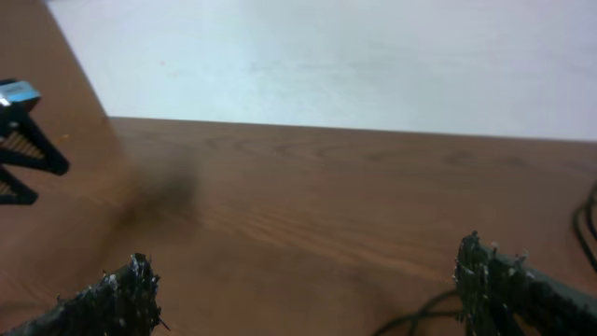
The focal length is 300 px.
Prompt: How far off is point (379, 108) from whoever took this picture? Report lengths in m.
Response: ~0.613 metres

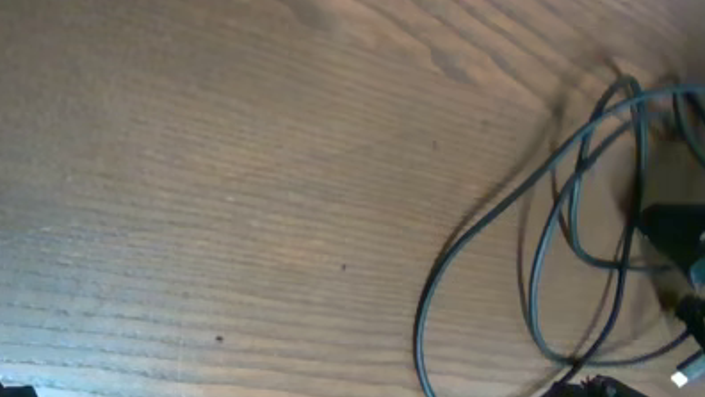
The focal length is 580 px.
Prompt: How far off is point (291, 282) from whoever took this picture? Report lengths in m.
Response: ~0.272 metres

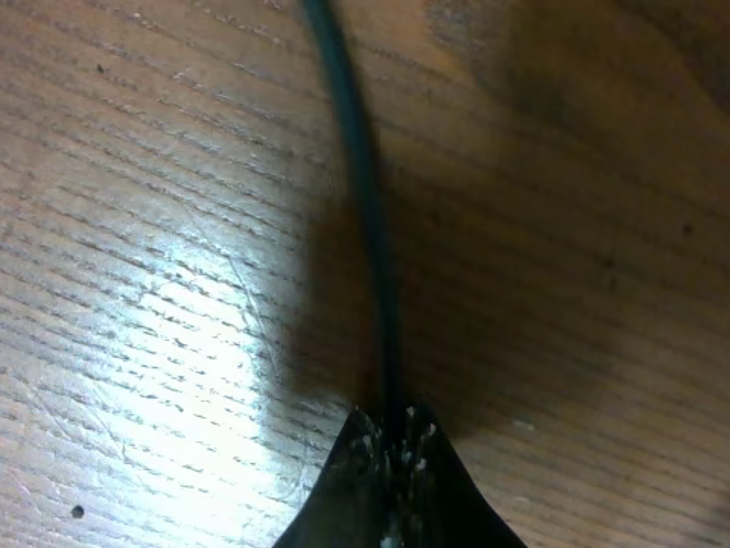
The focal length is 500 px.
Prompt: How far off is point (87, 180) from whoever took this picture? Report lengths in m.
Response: ~0.085 metres

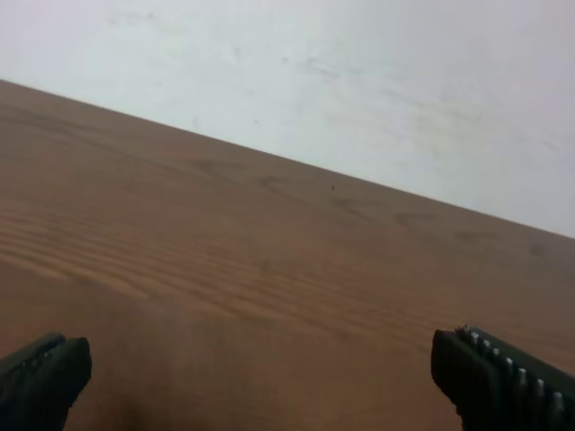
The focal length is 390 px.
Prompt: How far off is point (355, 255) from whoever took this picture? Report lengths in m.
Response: ~0.452 metres

